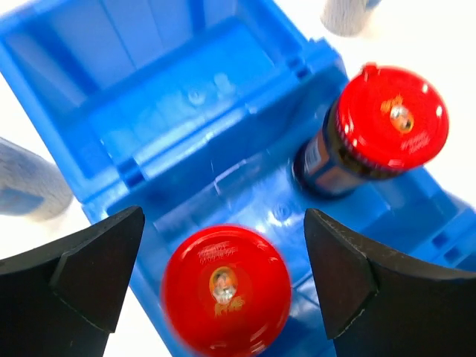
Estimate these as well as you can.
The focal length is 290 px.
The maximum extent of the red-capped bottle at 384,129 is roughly 110 mm.
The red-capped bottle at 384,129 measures 58 mm across.
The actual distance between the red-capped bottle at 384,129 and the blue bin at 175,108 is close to 215 mm.
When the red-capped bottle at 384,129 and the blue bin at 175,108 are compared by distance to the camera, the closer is the red-capped bottle.
